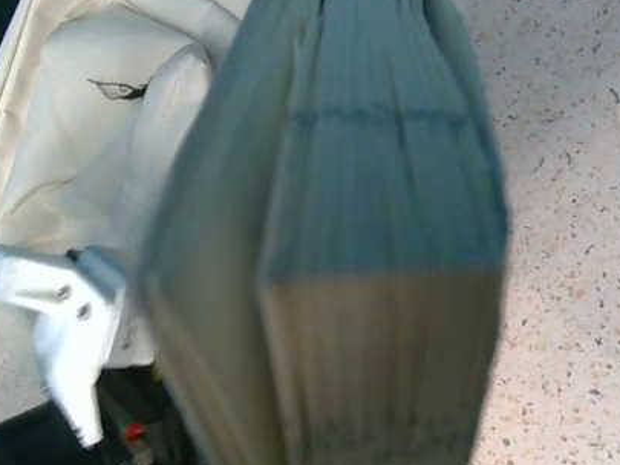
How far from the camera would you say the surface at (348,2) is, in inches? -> about 2.7 in
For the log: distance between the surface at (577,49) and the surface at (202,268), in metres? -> about 0.268 m
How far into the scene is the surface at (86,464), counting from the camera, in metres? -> about 0.259 m
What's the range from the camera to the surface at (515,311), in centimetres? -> about 28.3 cm
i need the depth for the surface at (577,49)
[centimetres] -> about 27.0 cm
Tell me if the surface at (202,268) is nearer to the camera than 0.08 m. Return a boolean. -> true
